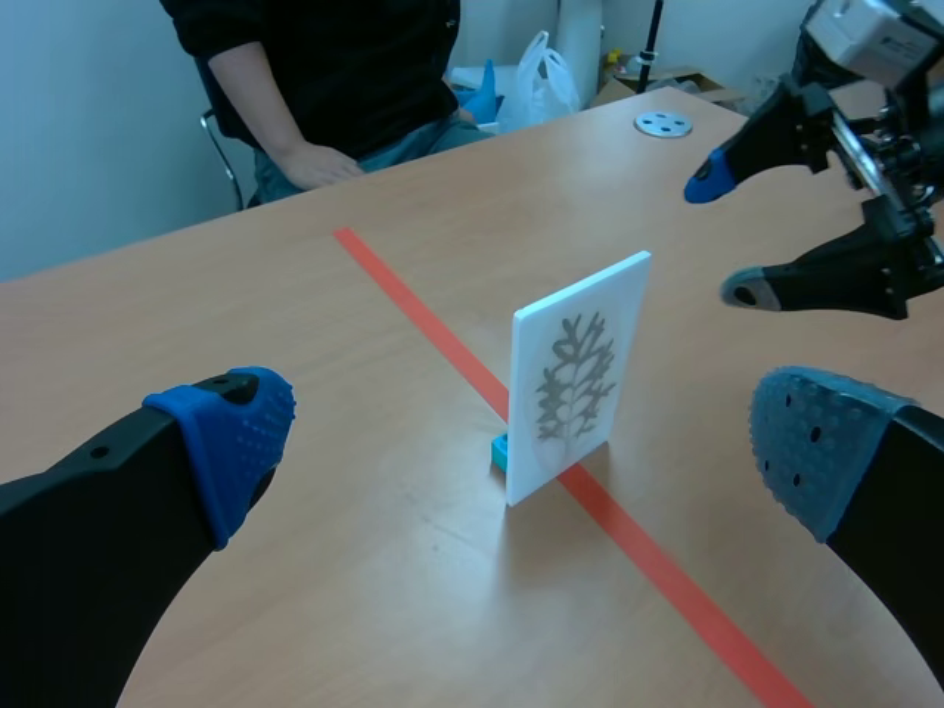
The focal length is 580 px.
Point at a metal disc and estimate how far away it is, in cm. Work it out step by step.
Pixel: (660, 124)
Edge pixels: (634, 125), (691, 125)
Size in the image = 691 - 634 = 57 px
Real size ≈ 7.6 cm
Depth = focal length * real size / size in the image = 580 * 7.6 / 57 = 77.3 cm
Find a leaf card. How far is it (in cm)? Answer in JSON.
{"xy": [571, 338], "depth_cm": 29.6}
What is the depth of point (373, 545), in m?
0.351
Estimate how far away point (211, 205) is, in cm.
110.9
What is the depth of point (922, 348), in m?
0.468
